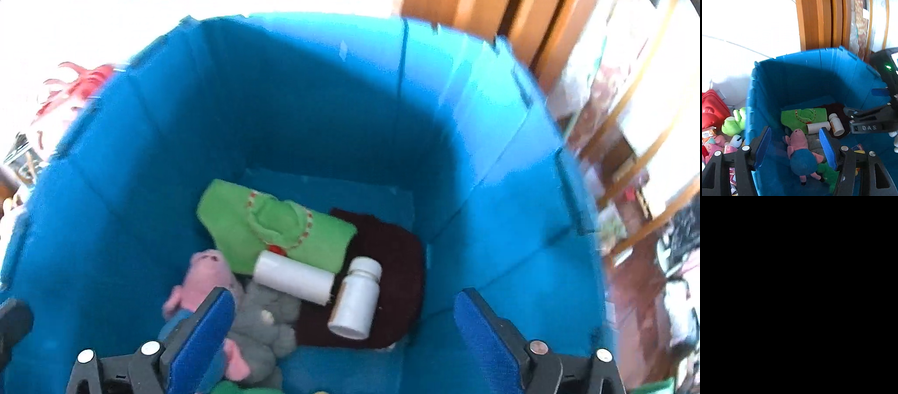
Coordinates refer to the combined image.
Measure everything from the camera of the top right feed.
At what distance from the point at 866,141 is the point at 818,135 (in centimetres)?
21.7

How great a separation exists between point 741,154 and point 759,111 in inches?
6.43

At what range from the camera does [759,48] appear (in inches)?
19.91

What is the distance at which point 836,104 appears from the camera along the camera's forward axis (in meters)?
0.491

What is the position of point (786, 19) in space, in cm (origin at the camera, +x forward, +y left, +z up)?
(47.8, 7.3, 48.5)

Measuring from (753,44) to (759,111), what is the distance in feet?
1.489

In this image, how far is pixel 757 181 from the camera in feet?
0.314

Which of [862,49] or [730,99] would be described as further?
[862,49]

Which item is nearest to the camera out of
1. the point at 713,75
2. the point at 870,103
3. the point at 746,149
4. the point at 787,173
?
the point at 746,149

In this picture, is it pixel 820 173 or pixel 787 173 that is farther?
pixel 820 173

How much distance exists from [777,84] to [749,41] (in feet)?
1.014

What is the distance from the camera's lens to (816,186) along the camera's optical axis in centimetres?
25.6

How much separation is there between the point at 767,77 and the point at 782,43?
0.313m

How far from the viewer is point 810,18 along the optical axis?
0.452 m

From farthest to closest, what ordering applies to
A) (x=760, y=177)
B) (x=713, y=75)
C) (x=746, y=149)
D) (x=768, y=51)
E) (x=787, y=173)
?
(x=768, y=51), (x=713, y=75), (x=787, y=173), (x=760, y=177), (x=746, y=149)

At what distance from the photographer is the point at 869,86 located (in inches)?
11.50

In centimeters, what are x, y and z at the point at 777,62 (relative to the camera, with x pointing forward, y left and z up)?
(38.2, 9.1, 14.6)

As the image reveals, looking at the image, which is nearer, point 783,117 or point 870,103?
point 870,103

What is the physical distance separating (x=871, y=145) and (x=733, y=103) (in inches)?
32.22

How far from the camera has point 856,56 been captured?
12.79 inches

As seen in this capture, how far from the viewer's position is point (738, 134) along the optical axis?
15.83 inches

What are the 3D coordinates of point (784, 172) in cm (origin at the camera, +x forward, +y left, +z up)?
(21.1, 3.9, -19.5)

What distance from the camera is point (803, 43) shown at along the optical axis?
0.572 m
